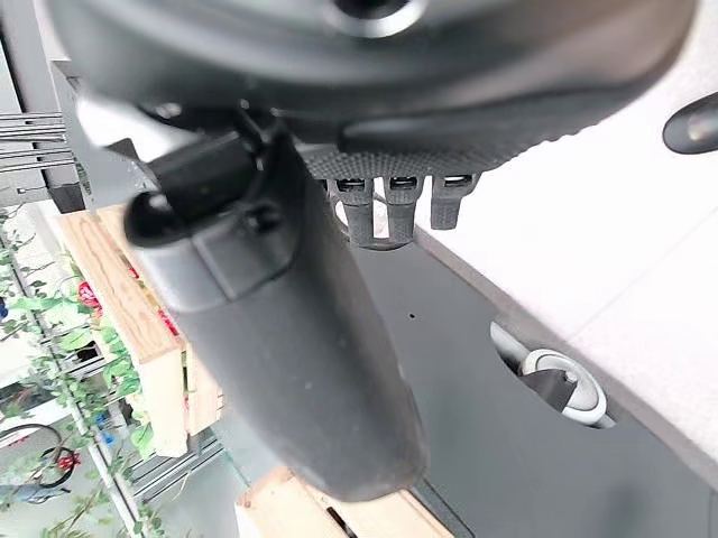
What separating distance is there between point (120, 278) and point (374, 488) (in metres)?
0.663

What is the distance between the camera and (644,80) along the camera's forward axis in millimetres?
55

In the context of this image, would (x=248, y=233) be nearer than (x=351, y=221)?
Yes

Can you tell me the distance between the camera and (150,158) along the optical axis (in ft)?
0.173

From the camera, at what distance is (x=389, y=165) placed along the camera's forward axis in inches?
3.24

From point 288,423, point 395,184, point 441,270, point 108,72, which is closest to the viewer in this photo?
point 108,72

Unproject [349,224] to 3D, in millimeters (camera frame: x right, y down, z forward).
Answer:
(-3, -28, 169)

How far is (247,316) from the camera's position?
2.31 inches

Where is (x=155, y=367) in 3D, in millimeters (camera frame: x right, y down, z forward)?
(-307, 134, 517)

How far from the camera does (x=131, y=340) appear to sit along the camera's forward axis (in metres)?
0.533

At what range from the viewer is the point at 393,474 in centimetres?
8.4

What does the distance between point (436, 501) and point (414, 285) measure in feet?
1.155

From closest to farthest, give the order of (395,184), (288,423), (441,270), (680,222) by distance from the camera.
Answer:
(288,423) < (395,184) < (680,222) < (441,270)

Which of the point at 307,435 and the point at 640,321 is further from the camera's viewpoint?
the point at 640,321

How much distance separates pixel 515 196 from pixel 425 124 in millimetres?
587

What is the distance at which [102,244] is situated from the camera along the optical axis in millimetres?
628

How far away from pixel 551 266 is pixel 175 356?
63.5 centimetres

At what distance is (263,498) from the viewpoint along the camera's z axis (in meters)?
0.363

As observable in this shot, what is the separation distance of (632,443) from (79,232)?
1.016m

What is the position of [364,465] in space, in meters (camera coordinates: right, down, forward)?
(0.002, 0.044, 0.079)

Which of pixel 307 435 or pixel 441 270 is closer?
pixel 307 435

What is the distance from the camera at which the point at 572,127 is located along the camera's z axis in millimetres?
62

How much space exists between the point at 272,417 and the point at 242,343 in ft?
0.062
